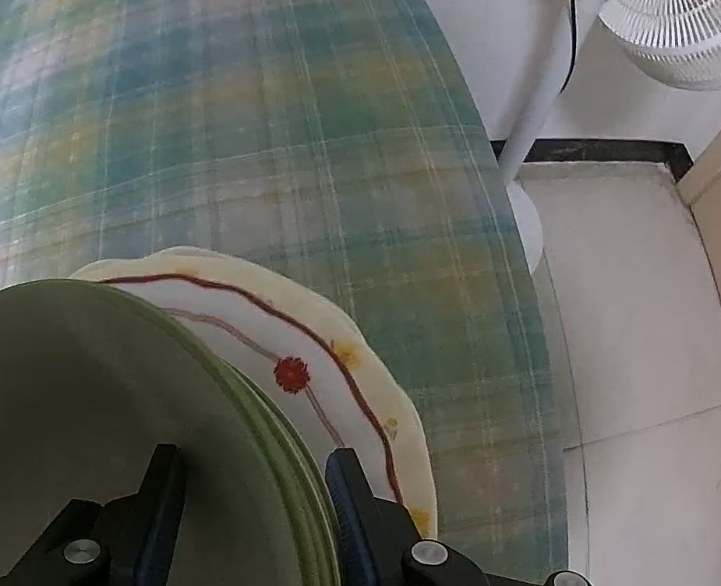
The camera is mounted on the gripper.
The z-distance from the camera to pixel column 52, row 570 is 2.2 inches.
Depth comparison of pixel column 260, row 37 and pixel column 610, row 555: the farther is pixel column 610, row 555.
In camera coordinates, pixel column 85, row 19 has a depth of 11.5 inches.
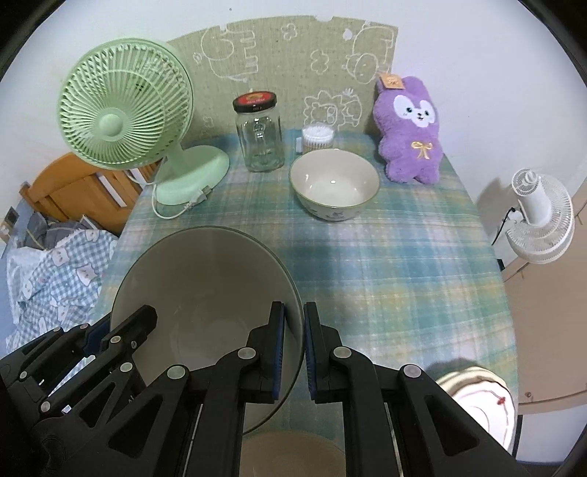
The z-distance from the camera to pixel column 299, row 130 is 18.0 inches.
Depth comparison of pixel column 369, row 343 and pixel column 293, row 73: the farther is pixel column 293, row 73.
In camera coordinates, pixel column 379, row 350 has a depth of 9.4 inches.
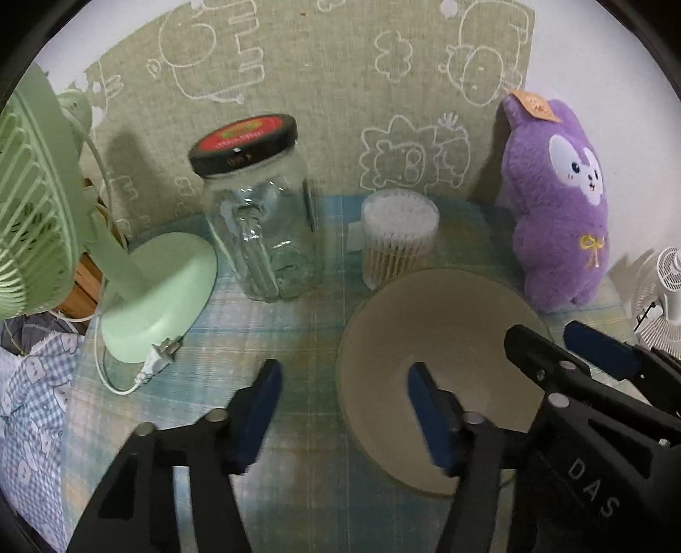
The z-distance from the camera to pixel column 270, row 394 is 3.8 inches.
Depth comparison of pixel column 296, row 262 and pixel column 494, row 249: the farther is pixel column 494, row 249.
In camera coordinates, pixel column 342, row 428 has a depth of 6.4 inches.
